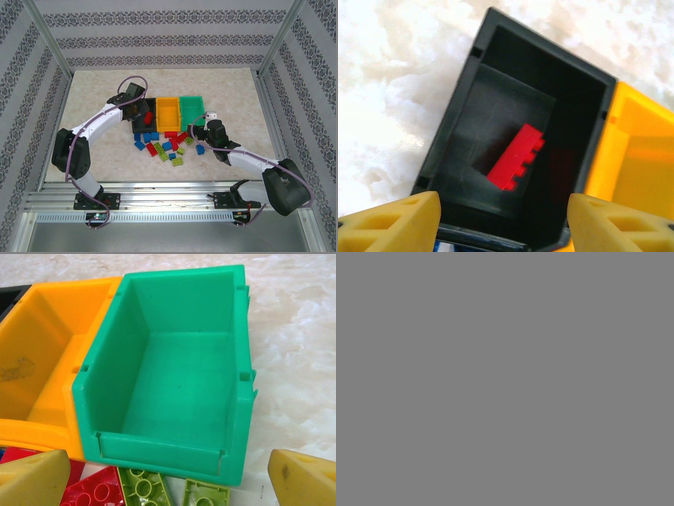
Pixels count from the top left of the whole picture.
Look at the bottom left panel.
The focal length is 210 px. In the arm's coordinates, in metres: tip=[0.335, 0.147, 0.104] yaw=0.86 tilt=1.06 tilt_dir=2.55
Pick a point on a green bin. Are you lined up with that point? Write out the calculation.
Green bin: pixel (157, 456)
Where the gripper would land, going straight down: (189, 483)
Offset right in the image ≈ -0.021 m
Offset up in the image ≈ 0.017 m
Image right, in the arm's axes = (cos(yaw), sin(yaw)) = (cos(0.86), sin(0.86)) = (0.652, 0.758)
Image up, in the arm's axes = (-sin(yaw), cos(yaw)) = (-0.758, 0.652)
Move = offset right · image right + offset up · image up = -0.021 · (0.652, 0.758) + 0.017 · (-0.758, 0.652) = (-0.027, -0.005) m
Target = tip + move = (0.335, 0.147) + (-0.027, -0.005) = (0.308, 0.142) m
Distance to move = √((-0.027)² + (-0.005)²) = 0.027 m
Lined up (within 0.02 m)? 0.027 ≥ 0.02, so no
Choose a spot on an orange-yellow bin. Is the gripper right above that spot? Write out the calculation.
Orange-yellow bin: pixel (36, 429)
Where the gripper would land, going straight down: (189, 483)
Offset right in the image ≈ -0.133 m
Offset up in the image ≈ 0.045 m
Image right, in the arm's axes = (cos(yaw), sin(yaw)) = (cos(0.86), sin(0.86)) = (0.652, 0.758)
Image up, in the arm's axes = (-sin(yaw), cos(yaw)) = (-0.758, 0.652)
Move = offset right · image right + offset up · image up = -0.133 · (0.652, 0.758) + 0.045 · (-0.758, 0.652) = (-0.121, -0.071) m
Target = tip + move = (0.335, 0.147) + (-0.121, -0.071) = (0.214, 0.076) m
Distance to move = √((-0.121)² + (-0.071)²) = 0.140 m
Lined up (within 0.02 m)? 0.140 ≥ 0.02, so no
